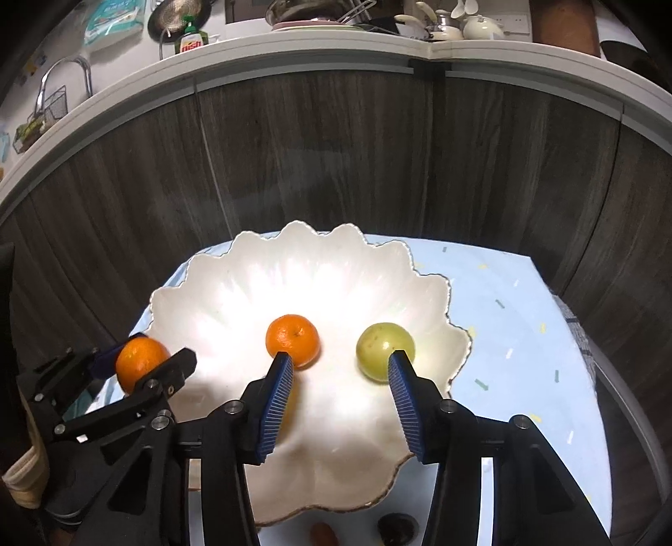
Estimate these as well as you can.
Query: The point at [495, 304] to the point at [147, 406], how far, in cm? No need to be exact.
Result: 33 cm
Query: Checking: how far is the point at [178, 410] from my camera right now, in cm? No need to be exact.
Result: 17 cm
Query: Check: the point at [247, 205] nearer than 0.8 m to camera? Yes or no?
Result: yes
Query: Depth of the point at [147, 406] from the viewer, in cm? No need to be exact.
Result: 8 cm
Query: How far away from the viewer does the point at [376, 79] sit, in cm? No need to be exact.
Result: 35 cm
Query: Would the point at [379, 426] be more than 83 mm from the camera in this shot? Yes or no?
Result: yes
